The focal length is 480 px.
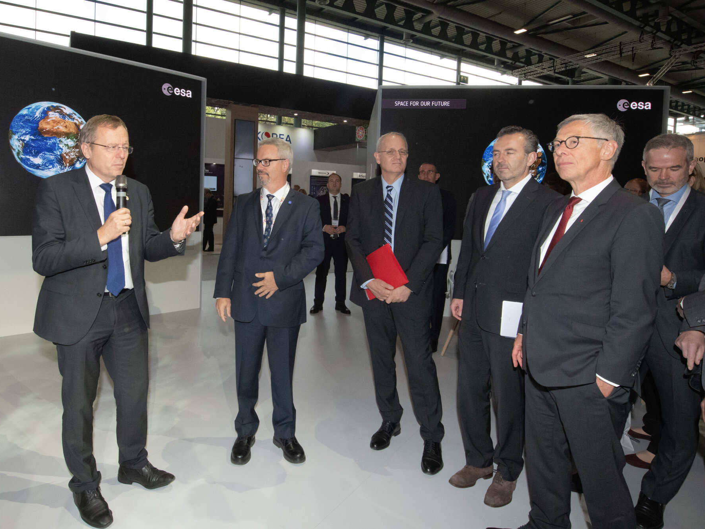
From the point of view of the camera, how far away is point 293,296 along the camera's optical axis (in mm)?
2688

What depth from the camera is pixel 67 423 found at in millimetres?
2127

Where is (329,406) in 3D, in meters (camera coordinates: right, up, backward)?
(-0.17, -1.05, -3.50)

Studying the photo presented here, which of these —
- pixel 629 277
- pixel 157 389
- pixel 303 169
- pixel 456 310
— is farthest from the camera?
pixel 303 169

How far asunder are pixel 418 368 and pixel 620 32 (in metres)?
16.5

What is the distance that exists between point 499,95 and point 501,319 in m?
4.03

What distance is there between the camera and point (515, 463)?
2362 millimetres

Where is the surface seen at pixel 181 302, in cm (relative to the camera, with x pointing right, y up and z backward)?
(-221, -48, -615)

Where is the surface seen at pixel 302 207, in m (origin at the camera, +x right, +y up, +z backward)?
(-0.28, 0.32, -2.69)

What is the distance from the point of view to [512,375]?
2282 millimetres

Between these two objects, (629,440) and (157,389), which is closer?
(629,440)

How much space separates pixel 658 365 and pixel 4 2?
16.7 meters

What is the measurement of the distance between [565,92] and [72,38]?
6.73m

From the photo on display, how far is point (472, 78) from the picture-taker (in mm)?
19734

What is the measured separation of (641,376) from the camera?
7.43ft

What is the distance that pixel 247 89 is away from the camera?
30.1ft

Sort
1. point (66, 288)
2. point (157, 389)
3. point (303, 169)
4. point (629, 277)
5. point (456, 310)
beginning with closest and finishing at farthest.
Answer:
point (629, 277) < point (66, 288) < point (456, 310) < point (157, 389) < point (303, 169)

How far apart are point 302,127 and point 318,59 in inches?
164

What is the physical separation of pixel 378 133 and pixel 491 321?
12.7 ft

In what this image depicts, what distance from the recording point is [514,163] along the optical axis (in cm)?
223

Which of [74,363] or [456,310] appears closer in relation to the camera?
[74,363]

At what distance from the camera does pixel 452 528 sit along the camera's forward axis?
216 cm

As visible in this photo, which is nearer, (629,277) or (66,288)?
(629,277)
